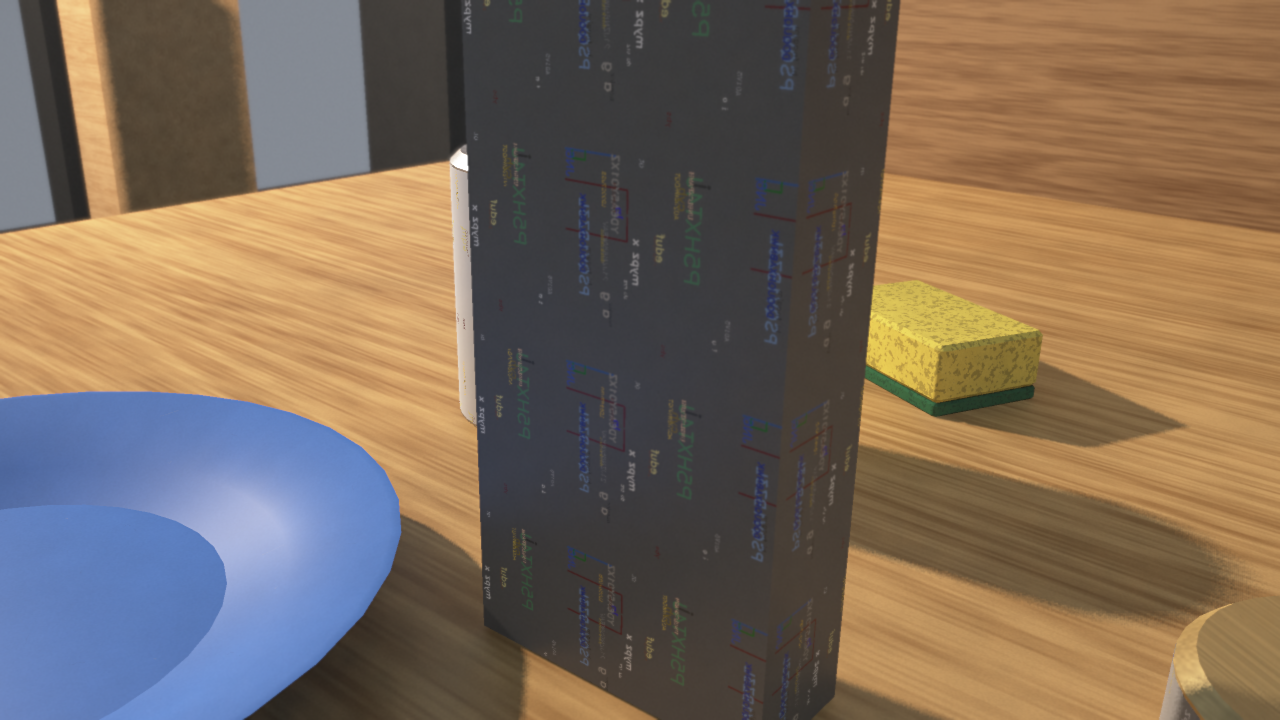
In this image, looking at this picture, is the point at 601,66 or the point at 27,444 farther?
the point at 27,444

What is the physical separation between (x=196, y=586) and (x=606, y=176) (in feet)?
0.602

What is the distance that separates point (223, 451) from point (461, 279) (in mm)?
106

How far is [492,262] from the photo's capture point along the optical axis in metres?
0.274

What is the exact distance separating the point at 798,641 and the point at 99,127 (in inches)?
111.34

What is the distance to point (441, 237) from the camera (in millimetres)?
739

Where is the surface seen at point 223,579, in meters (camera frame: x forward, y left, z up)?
(0.331, 0.124, -0.066)

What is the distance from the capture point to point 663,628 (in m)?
0.270

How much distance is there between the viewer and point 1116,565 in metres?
0.355

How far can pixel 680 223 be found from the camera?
0.234m

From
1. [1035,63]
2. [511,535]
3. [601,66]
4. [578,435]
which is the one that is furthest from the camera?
[1035,63]

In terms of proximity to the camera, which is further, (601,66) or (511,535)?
(511,535)

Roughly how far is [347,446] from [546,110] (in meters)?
0.168

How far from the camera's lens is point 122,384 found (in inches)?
19.09

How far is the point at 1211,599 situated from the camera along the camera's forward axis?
33.8 centimetres

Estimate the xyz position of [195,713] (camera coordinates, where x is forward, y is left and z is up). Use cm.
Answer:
(25.4, 10.2, -8.1)

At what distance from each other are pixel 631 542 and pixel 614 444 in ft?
0.082

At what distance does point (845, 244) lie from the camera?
235 millimetres

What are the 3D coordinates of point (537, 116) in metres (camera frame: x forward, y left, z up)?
(0.252, 0.023, 0.055)

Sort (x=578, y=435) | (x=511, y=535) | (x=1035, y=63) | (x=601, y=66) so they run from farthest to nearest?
1. (x=1035, y=63)
2. (x=511, y=535)
3. (x=578, y=435)
4. (x=601, y=66)

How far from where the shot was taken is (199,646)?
298 mm

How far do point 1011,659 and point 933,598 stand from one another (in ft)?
0.110

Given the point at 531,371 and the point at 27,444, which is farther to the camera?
the point at 27,444
